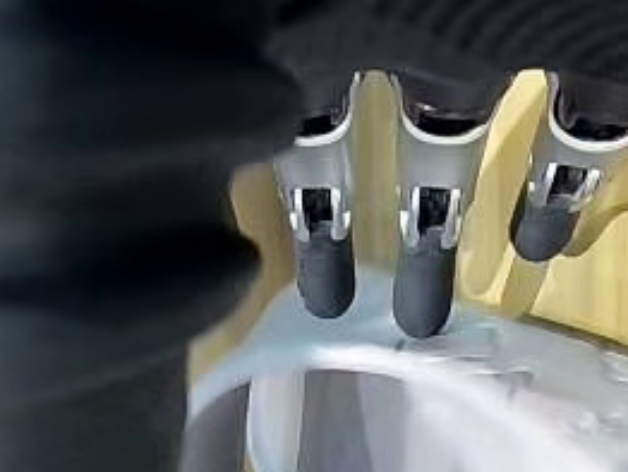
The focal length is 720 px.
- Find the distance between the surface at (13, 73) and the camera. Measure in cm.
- about 4.1 cm
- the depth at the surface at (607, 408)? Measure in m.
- about 0.123 m
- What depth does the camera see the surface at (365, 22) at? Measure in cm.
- about 6.8 cm
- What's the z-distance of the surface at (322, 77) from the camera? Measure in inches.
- about 3.0 in
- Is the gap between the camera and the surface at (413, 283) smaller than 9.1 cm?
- no
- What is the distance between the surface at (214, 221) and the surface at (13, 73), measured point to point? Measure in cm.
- about 1.8 cm
